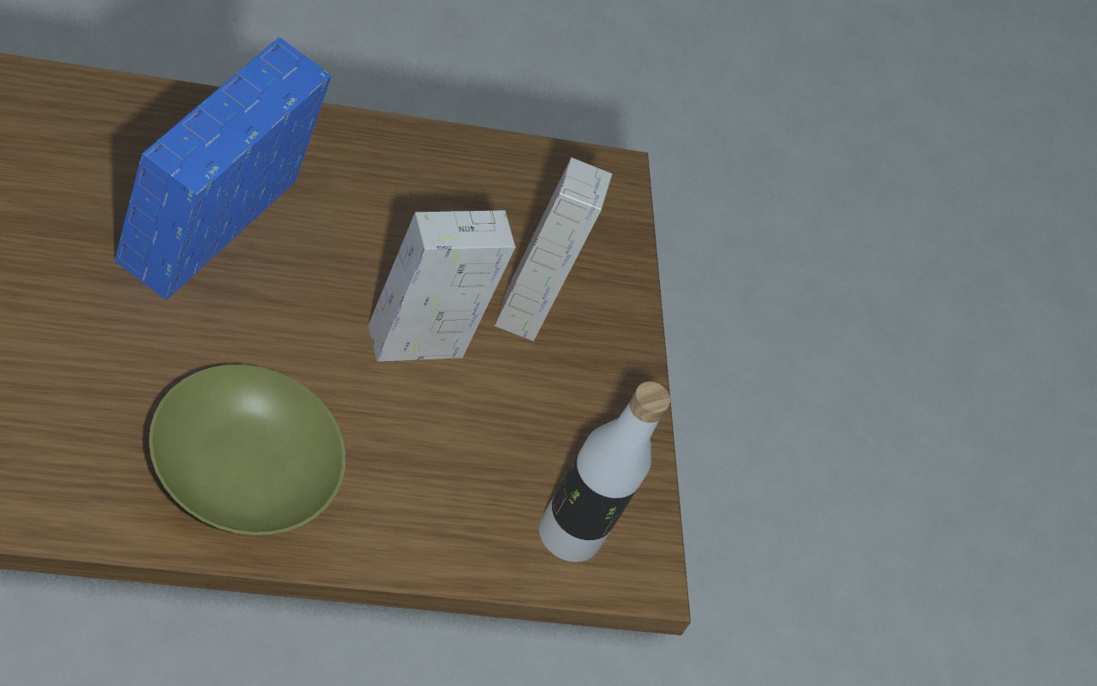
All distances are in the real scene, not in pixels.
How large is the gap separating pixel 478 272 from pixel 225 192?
0.23 meters

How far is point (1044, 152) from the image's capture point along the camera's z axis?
12.228ft

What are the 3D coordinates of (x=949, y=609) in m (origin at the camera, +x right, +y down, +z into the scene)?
(0.529, 0.351, 3.187)

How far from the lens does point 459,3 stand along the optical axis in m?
3.54

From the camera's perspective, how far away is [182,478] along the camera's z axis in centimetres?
208.7

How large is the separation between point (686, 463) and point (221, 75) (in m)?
0.84

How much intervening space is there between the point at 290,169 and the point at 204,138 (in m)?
0.18

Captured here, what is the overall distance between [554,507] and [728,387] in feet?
3.86

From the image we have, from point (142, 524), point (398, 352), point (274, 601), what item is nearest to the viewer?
point (142, 524)

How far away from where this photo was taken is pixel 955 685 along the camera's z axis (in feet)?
10.24

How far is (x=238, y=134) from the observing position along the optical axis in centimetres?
211.9

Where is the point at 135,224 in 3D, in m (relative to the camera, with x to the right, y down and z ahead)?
(-0.367, -0.106, 2.148)

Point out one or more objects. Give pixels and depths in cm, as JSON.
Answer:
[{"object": "box", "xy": [220, 167], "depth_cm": 209.3}]

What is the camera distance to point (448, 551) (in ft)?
7.01

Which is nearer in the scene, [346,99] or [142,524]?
[142,524]

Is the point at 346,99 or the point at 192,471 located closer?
the point at 192,471

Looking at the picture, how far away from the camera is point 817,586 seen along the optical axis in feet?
10.32

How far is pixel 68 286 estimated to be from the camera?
2173 mm
